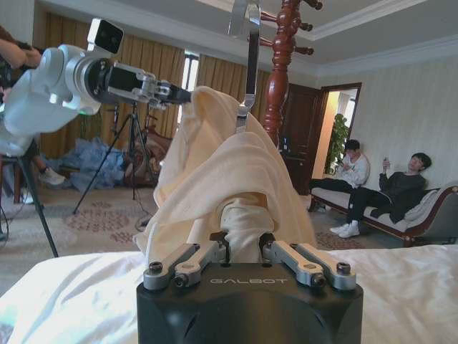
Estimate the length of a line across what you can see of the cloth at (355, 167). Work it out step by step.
True size ~ 47.0 cm
Edge pixels: (347, 182), (363, 154)
Apparent size = sqrt((363 - 347)**2 + (182 - 154)**2) = 32 px
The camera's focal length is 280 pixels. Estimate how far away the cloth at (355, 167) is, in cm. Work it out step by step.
Depth = focal length * true size / apparent size = 280 * 47.0 / 32 = 411.2 cm
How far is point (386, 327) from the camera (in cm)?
62.5
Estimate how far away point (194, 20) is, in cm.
400.3
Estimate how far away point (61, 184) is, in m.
3.17
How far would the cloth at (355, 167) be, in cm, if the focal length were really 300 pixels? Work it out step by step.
Depth = focal length * true size / apparent size = 300 * 47.0 / 32 = 440.6 cm
